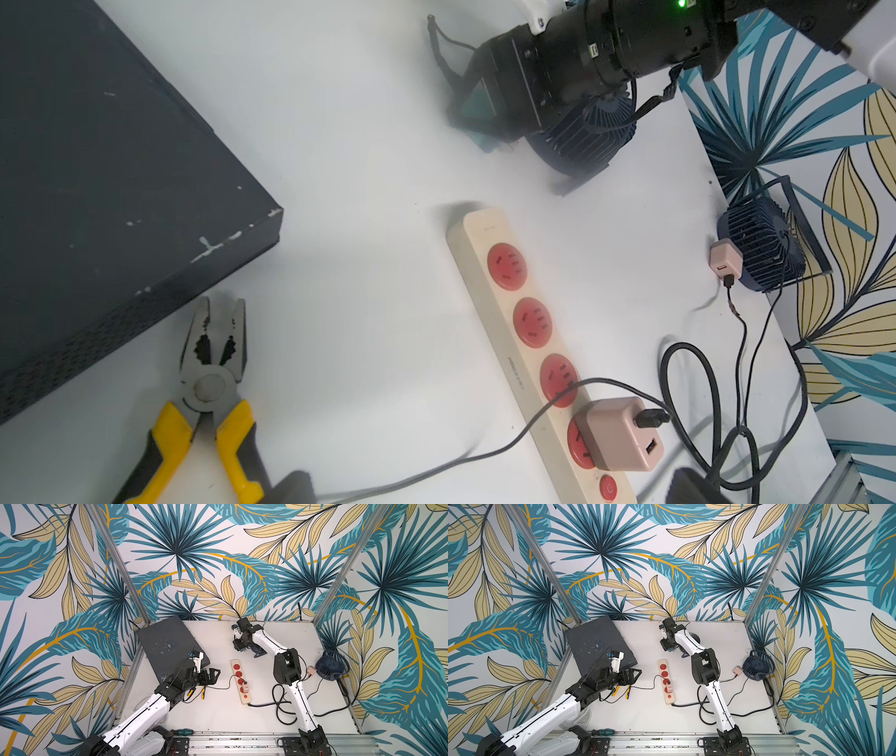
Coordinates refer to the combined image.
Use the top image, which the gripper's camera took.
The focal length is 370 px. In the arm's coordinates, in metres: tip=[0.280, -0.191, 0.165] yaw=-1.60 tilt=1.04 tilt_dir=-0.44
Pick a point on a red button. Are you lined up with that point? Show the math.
Red button: pixel (607, 487)
Spot straight below the gripper: (342, 472)
Error right in the image ≈ 0.183 m
Error up in the image ≈ -0.012 m
Image right, in the arm's axes = (cos(yaw), sin(yaw)) = (cos(-1.60), sin(-1.60)) = (-0.029, -1.000)
Image up, in the arm's axes = (-sin(yaw), cos(yaw)) = (1.000, -0.029)
Move = error right × image right + error up × image up = 0.183 × (-0.029, -1.000) + (-0.012) × (1.000, -0.029) = (-0.017, -0.183) m
New position = tip + move = (0.280, -0.191) + (-0.017, -0.183) = (0.263, -0.374) m
Distance to move = √((-0.017)² + (-0.183)²) = 0.184 m
Lined up (within 0.02 m)? 0.184 ≥ 0.02, so no
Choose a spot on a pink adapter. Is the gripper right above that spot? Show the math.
Pink adapter: pixel (618, 437)
Spot straight below the gripper: (342, 472)
Error right in the image ≈ 0.159 m
Error up in the image ≈ 0.018 m
Image right, in the arm's axes = (cos(yaw), sin(yaw)) = (cos(-1.60), sin(-1.60)) = (-0.029, -1.000)
Image up, in the arm's axes = (-sin(yaw), cos(yaw)) = (1.000, -0.029)
Move = error right × image right + error up × image up = 0.159 × (-0.029, -1.000) + 0.018 × (1.000, -0.029) = (0.013, -0.160) m
New position = tip + move = (0.280, -0.191) + (0.013, -0.160) = (0.293, -0.351) m
Distance to move = √(0.013² + (-0.160)²) = 0.161 m
Lined up (within 0.02 m)? 0.161 ≥ 0.02, so no
